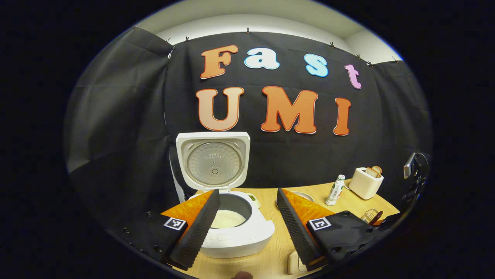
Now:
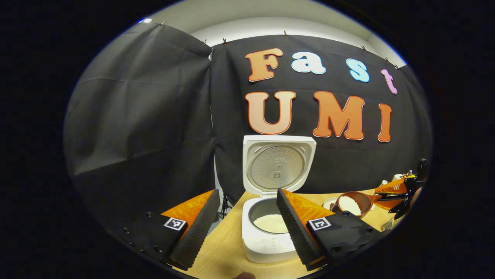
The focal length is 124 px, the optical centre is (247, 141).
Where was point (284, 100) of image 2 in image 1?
[232, 96]
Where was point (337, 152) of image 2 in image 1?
[287, 146]
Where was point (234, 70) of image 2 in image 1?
[190, 68]
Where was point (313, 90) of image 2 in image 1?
[263, 86]
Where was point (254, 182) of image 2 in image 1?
[194, 178]
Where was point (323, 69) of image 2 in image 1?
[276, 65]
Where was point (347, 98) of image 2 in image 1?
[299, 93]
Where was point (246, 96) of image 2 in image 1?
[197, 93]
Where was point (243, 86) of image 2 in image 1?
[195, 84]
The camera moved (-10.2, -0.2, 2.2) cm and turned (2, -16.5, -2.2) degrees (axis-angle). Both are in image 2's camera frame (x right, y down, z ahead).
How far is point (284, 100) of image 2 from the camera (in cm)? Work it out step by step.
Same point in image 1: (232, 96)
Lens distortion: too large to triangulate
Depth: about 71.1 cm
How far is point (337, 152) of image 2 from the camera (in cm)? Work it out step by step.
Same point in image 1: (287, 146)
Lens distortion: too large to triangulate
Depth: about 61.8 cm
